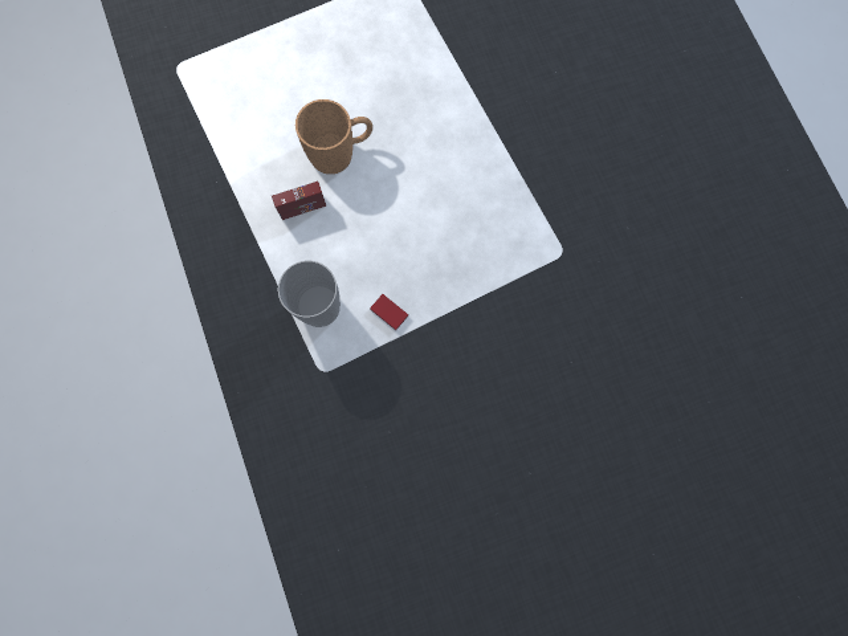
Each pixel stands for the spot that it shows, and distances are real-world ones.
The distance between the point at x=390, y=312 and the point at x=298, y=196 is 22.0 centimeters.
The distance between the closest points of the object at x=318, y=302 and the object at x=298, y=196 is 11.6 centimeters.
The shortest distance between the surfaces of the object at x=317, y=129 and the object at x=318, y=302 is 17.4 centimeters.
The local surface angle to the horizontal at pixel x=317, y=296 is 0 degrees.
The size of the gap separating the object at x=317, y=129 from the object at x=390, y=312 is 21.2 centimeters.
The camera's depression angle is 78 degrees.
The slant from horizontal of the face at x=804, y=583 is 0 degrees.
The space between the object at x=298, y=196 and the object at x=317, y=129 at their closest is 3.1 centimeters.
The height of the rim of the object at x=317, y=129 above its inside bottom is 8.5 centimeters.
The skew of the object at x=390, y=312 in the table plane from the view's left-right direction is 39 degrees.
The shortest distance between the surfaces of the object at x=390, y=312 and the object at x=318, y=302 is 4.5 centimeters.
